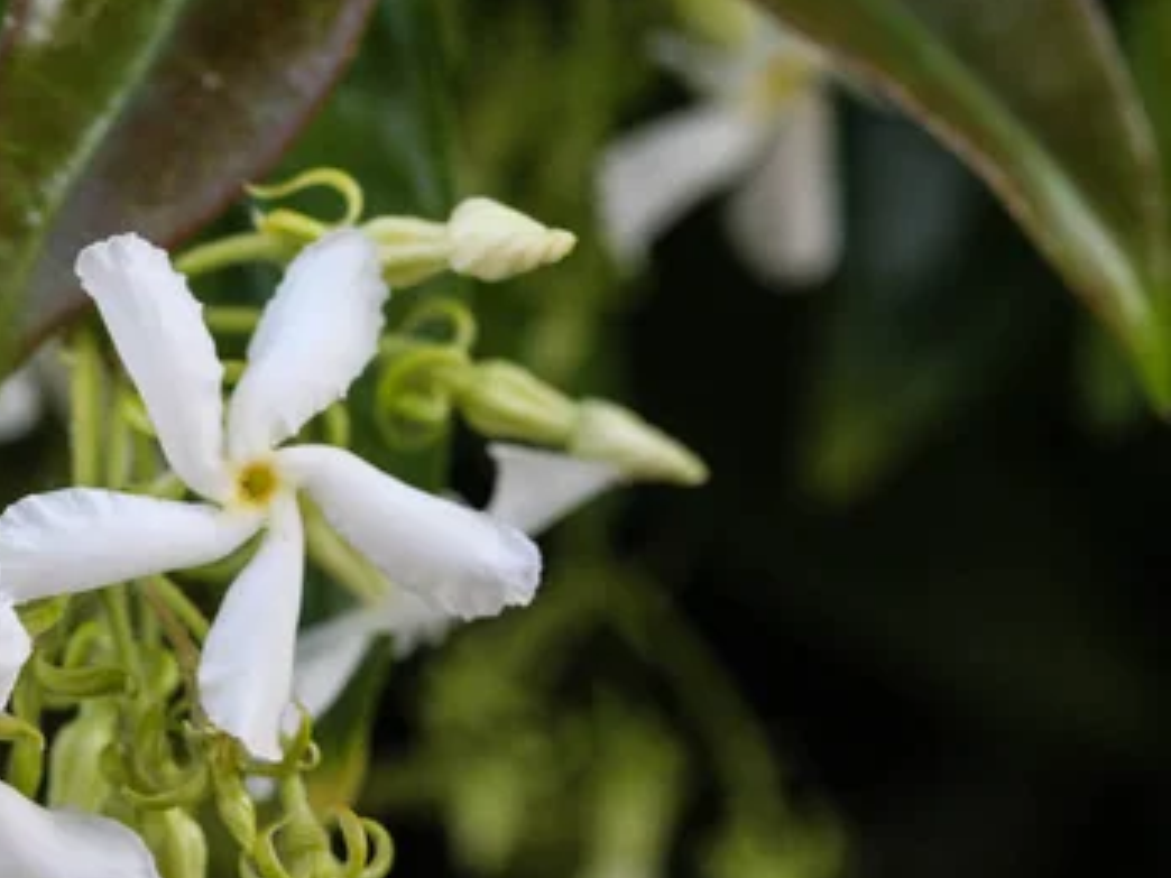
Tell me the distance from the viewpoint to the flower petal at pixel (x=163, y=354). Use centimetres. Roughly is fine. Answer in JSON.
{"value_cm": 16}
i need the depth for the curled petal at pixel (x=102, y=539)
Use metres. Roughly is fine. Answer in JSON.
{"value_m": 0.16}
